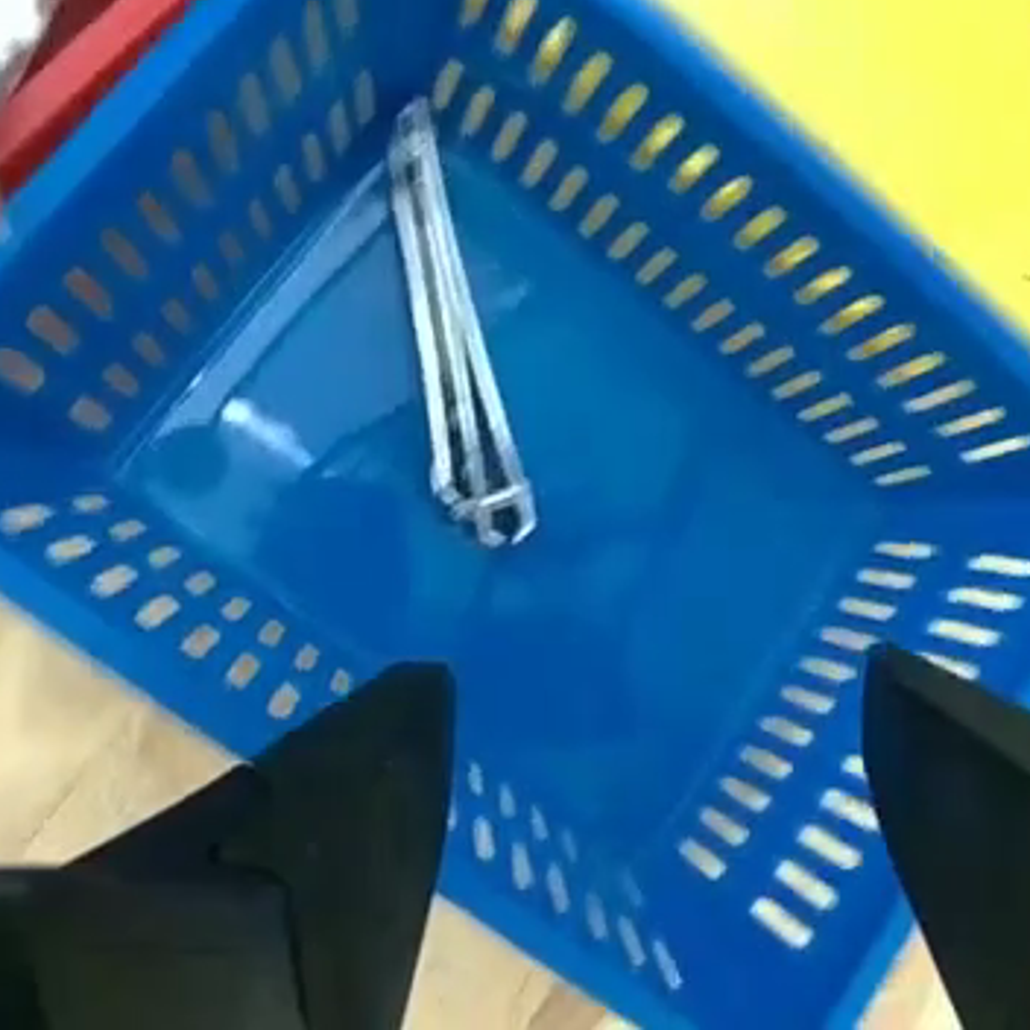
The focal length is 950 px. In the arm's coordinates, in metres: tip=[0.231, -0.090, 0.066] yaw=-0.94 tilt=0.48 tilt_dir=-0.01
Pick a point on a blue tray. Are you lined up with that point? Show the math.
Blue tray: pixel (835, 478)
Spot straight below the gripper: (505, 624)
Offset right in the image ≈ 0.066 m
Offset up in the image ≈ 0.028 m
Image right, in the arm's axes = (cos(yaw), sin(yaw)) = (cos(-0.94), sin(-0.94)) = (0.590, -0.808)
Image up, in the arm's axes = (-sin(yaw), cos(yaw)) = (0.808, 0.590)
Move = offset right × image right + offset up × image up = 0.066 × (0.590, -0.808) + 0.028 × (0.808, 0.590) = (0.062, -0.037) m
New position = tip + move = (0.231, -0.090) + (0.062, -0.037) = (0.293, -0.127) m
Distance to move = √(0.062² + (-0.037)²) = 0.072 m
Lined up (within 0.02 m)? 0.072 ≥ 0.02, so no
